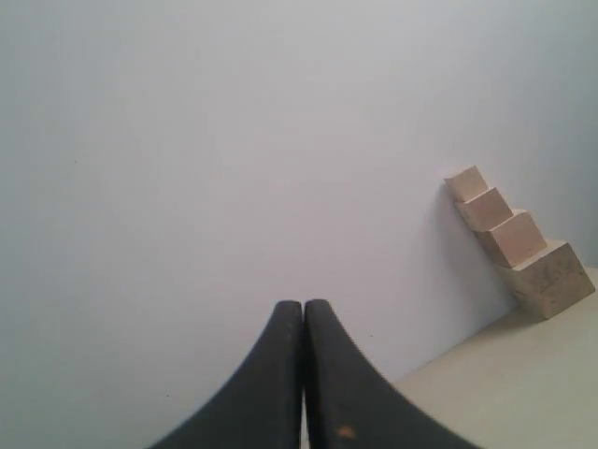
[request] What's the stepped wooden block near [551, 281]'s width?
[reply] 3.7 inches
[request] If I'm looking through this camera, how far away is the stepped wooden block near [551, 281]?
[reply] 24.7 inches
